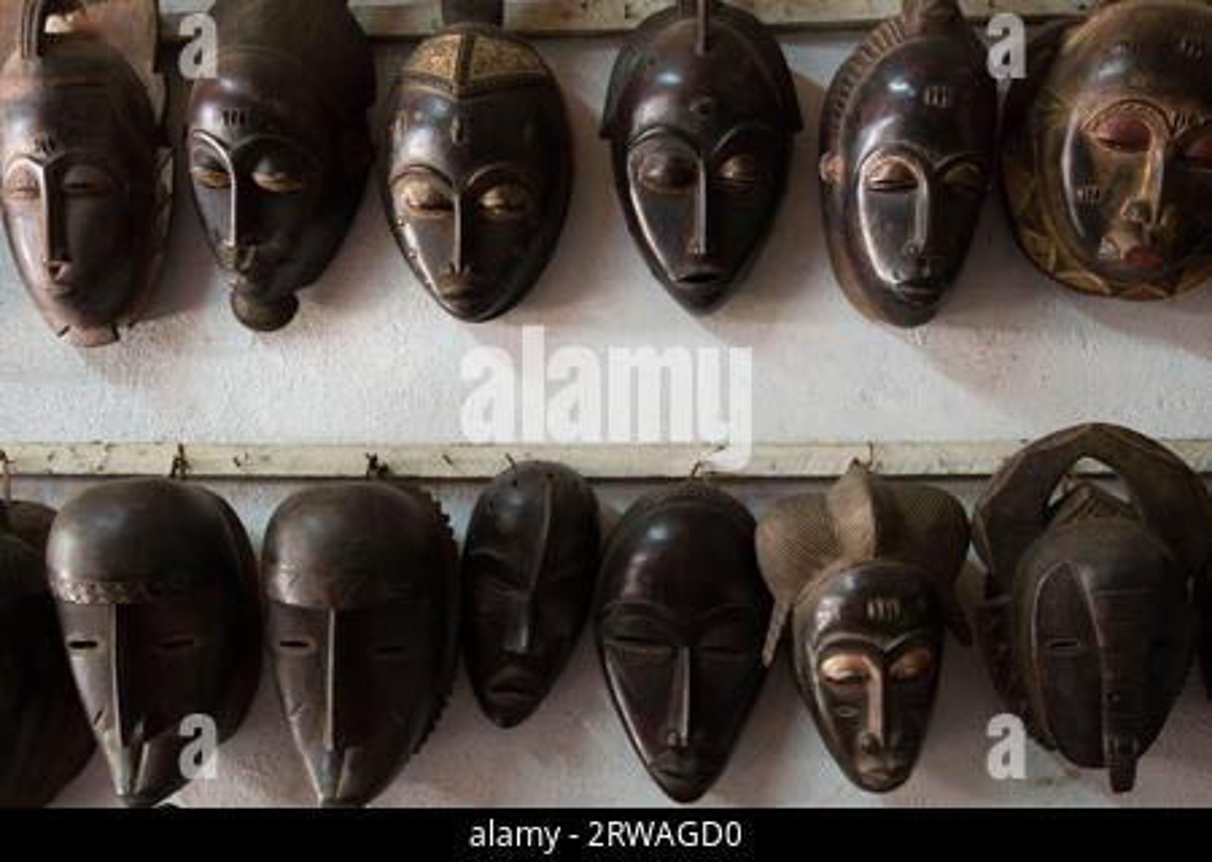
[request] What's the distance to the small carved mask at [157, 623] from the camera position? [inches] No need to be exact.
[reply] 68 in
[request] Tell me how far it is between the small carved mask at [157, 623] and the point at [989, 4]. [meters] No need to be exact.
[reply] 0.98 m
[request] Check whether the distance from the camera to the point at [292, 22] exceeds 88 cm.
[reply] Yes
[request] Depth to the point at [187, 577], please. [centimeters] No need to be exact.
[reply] 173 cm
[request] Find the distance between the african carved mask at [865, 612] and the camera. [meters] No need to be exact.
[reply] 1.63 m
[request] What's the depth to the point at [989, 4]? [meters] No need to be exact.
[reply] 1.85 m
